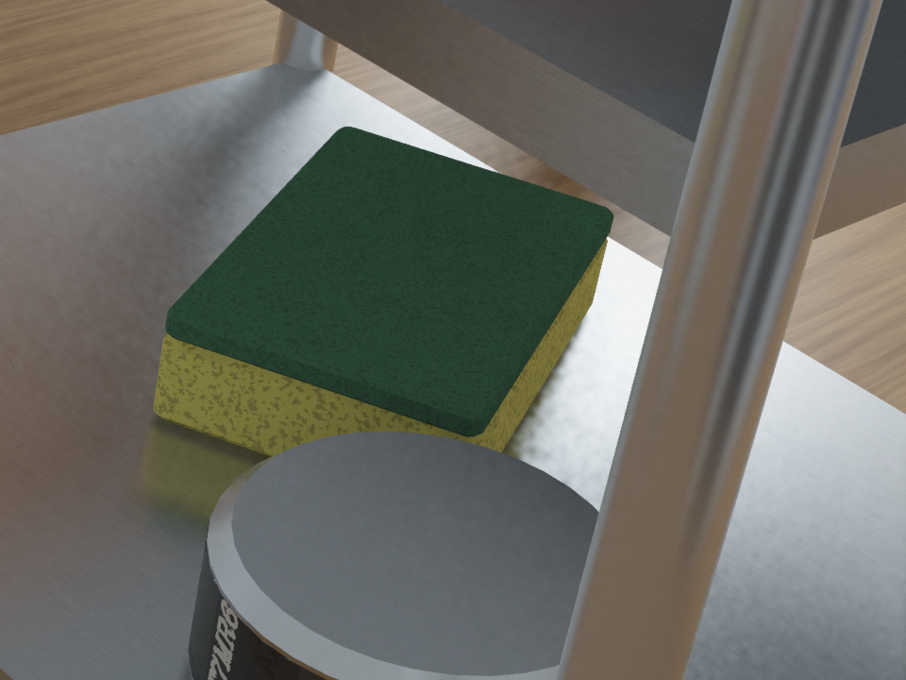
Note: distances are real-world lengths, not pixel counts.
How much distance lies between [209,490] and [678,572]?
0.21m

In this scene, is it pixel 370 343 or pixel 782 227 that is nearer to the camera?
pixel 782 227

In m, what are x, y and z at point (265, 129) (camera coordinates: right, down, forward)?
(-0.051, -0.057, 0.698)

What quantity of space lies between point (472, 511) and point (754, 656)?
7.7 cm

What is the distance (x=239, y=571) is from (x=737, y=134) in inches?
7.00

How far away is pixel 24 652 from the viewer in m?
0.49

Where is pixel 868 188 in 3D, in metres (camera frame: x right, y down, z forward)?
(0.058, -0.021, 0.356)

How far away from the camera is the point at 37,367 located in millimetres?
576

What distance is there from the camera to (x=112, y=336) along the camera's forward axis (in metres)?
0.59

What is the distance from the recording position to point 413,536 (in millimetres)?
485

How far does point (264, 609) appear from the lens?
459mm

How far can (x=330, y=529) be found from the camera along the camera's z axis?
0.48 metres

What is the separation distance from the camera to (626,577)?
0.35 m

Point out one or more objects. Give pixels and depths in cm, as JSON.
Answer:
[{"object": "sponge", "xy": [383, 303], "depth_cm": 57.3}]

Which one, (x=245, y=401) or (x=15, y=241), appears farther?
(x=15, y=241)

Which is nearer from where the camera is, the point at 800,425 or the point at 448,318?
the point at 448,318

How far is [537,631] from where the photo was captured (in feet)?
1.53

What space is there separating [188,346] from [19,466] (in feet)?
0.15
